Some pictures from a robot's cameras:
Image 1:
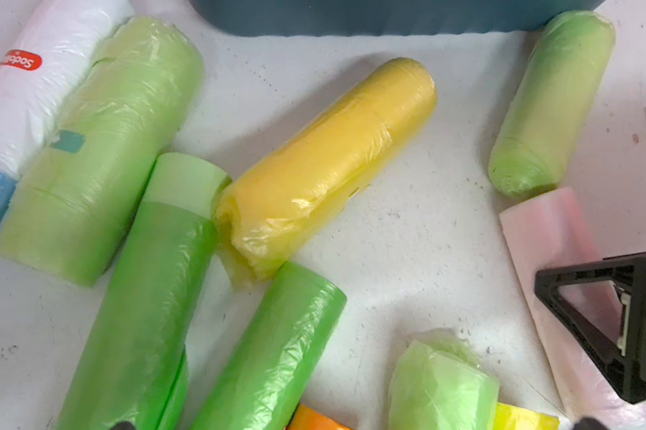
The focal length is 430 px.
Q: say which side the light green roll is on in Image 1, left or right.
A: right
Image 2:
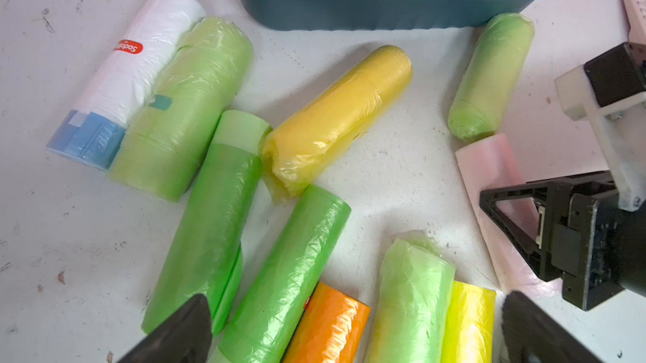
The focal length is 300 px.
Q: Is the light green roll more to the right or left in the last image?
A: right
